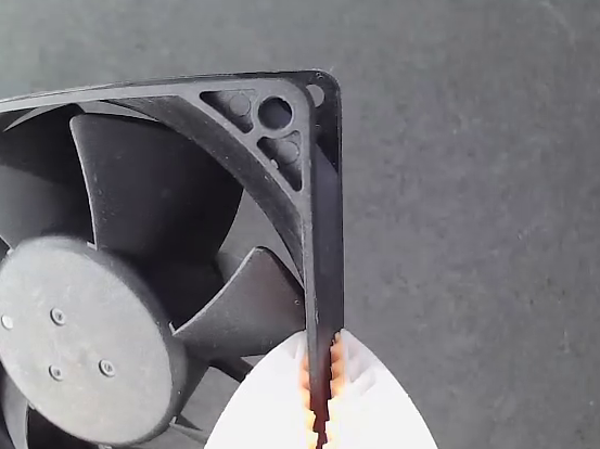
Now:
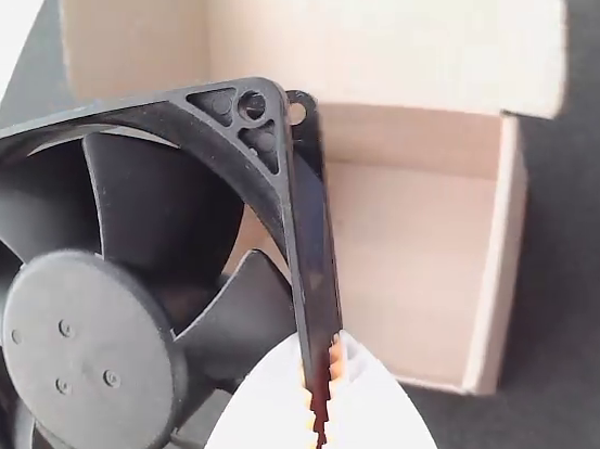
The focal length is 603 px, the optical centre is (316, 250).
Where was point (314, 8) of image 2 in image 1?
out of view
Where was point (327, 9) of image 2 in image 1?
out of view
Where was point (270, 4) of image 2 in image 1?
out of view
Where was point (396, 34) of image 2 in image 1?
out of view
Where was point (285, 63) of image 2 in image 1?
out of view
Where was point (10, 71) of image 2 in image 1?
out of view
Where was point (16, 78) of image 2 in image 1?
out of view
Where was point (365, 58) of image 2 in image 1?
out of view
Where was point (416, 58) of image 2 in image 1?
out of view
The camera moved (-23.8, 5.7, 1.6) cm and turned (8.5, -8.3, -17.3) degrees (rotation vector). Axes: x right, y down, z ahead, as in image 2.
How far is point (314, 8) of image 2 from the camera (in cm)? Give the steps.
Same point in image 1: out of view, so can't triangulate
Depth by eye ≈ 28.0 cm
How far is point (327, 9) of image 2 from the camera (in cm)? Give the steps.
Same point in image 1: out of view, so can't triangulate
Depth by eye ≈ 27.8 cm
